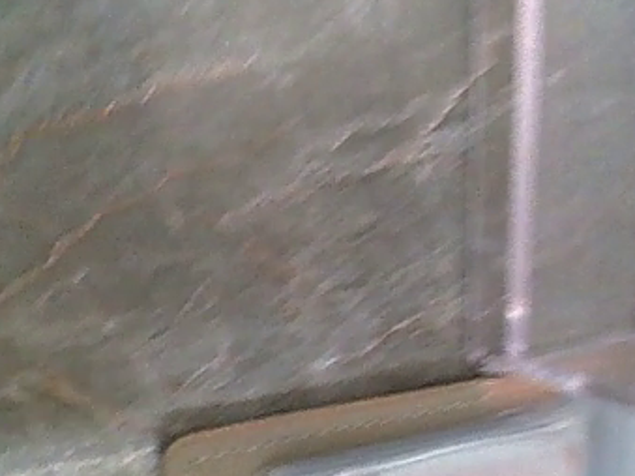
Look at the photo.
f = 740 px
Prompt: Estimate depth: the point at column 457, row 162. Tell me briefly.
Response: Maybe 0.127m.

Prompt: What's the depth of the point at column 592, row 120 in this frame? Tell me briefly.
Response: Around 0.135m.

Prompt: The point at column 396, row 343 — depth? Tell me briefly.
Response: Roughly 0.131m from the viewpoint.

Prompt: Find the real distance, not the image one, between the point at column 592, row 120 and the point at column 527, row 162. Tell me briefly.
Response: I get 0.015m.

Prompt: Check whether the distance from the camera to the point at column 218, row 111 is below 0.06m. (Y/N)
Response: N

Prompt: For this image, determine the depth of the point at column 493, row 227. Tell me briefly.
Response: 0.133m, roughly.

